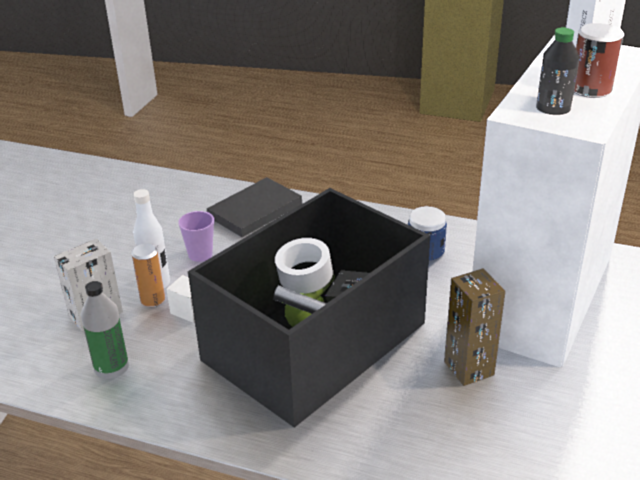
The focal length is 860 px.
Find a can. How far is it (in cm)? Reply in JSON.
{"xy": [597, 59], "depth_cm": 144.2}
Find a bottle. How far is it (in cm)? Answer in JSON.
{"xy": [103, 333], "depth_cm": 157.5}
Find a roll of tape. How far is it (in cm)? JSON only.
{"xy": [300, 254], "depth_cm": 165.2}
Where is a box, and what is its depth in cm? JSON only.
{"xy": [254, 206], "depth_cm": 207.4}
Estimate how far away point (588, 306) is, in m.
1.773
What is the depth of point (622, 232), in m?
3.606
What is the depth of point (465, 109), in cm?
442.4
